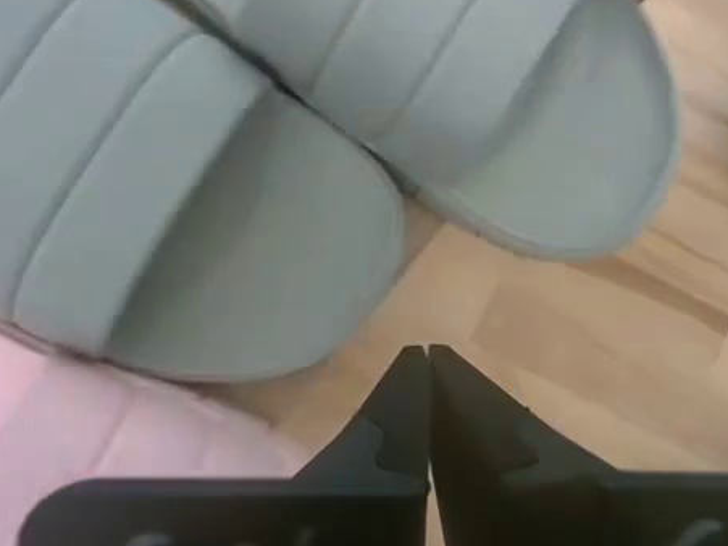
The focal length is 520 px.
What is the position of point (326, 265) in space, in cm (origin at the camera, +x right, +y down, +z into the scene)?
(-1.1, -0.2, 15.6)

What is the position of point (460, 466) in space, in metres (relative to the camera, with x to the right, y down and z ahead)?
(0.014, 0.029, 0.077)

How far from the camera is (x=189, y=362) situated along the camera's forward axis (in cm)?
14.9

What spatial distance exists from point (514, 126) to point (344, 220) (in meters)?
0.06

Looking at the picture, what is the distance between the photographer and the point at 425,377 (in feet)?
0.29

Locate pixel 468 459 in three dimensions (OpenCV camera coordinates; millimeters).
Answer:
(15, 26, 72)

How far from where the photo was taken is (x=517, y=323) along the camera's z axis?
0.32 m

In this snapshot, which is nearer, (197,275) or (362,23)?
(362,23)

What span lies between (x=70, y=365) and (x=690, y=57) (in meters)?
0.40

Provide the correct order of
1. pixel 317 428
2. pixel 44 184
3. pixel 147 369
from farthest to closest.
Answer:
pixel 317 428
pixel 147 369
pixel 44 184

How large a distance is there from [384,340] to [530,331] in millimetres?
91

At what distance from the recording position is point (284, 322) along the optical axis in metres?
0.15

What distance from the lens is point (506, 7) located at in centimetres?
13.0

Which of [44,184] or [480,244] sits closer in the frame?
[44,184]

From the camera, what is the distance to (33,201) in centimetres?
12.2

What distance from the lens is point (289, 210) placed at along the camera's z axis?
153 millimetres

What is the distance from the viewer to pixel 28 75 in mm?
121

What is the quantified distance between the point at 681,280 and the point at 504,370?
0.437 ft

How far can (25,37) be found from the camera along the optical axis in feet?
0.40

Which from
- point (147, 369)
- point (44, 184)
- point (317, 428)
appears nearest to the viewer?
point (44, 184)

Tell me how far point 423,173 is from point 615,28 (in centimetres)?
8.1

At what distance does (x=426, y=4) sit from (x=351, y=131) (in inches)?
1.53

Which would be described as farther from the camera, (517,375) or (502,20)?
(517,375)
